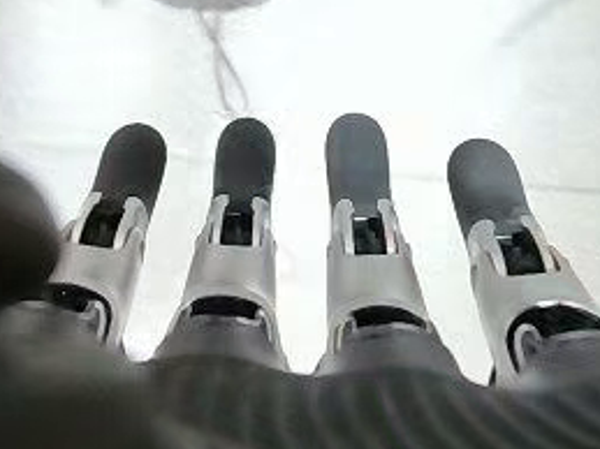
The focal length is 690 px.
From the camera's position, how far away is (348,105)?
1.769 feet

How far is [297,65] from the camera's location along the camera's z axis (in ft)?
1.736

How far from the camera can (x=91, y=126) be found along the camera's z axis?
54.0 cm

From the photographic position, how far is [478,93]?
536 mm

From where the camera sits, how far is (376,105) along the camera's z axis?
53.9 centimetres

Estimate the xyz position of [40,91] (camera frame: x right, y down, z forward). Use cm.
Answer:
(-21.0, -10.7, 53.2)

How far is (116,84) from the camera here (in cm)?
53.1

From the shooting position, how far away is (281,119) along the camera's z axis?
540 mm

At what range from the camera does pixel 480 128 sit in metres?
0.543

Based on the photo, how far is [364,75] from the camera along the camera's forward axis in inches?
20.96
